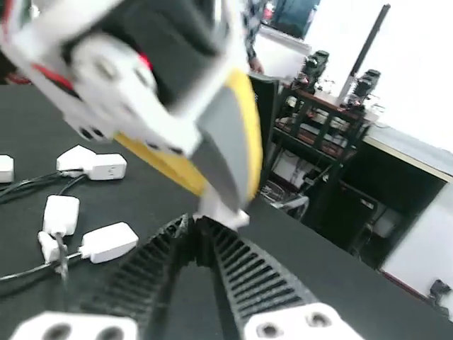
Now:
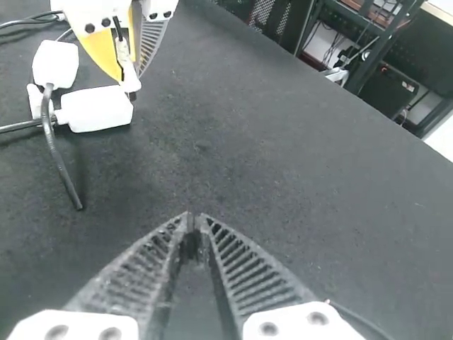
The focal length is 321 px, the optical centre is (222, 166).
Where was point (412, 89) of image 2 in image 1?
[371, 206]
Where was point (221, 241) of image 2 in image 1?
on the gripper
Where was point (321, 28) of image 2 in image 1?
[285, 155]
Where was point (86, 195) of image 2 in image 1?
hidden
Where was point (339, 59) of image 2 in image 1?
[304, 181]
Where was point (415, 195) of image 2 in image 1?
[359, 316]
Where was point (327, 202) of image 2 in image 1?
hidden
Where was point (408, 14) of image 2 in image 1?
[354, 147]
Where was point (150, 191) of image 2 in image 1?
hidden
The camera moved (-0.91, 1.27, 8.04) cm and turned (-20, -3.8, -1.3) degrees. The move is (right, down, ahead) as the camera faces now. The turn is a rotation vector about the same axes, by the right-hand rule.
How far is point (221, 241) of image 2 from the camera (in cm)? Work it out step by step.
In image 1: it moves with the camera, so can't triangulate
Depth: about 11.5 cm
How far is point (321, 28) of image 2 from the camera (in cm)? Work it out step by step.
In image 1: (285, 155)
Lens distortion: small
Without the rotation = (285, 155) rotated by (20, 3.8, 1.3) degrees = (315, 37)
Parallax in y = 37 - 28 = 9 px, too small to triangulate
Depth: about 196.4 cm
